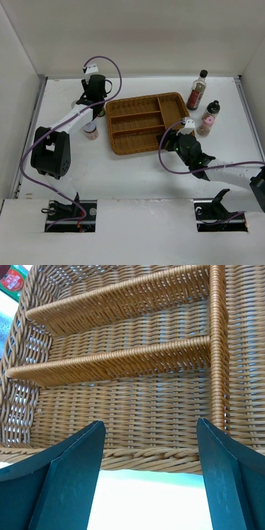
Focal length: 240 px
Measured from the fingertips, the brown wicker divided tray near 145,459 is 5 cm away.
